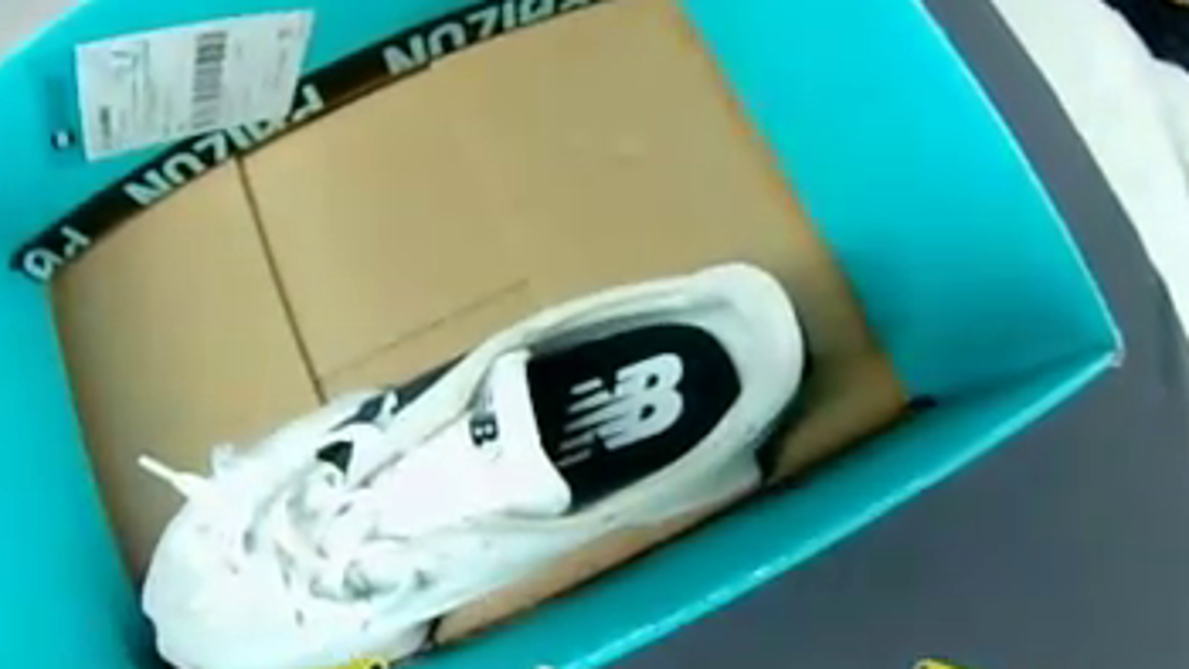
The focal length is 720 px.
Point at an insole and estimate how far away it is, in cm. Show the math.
Location: (630, 402)
Endpoints: (605, 338), (668, 463)
Apparent size = √((668 − 605)² + (463 − 338)²) = 140 px
Physical size ≈ 5.3 cm
Depth = focal length × physical size / apparent size = 720 × 5.3 / 140 = 27.3 cm
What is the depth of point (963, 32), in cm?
38.8
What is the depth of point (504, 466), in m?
0.204
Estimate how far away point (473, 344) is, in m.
0.326
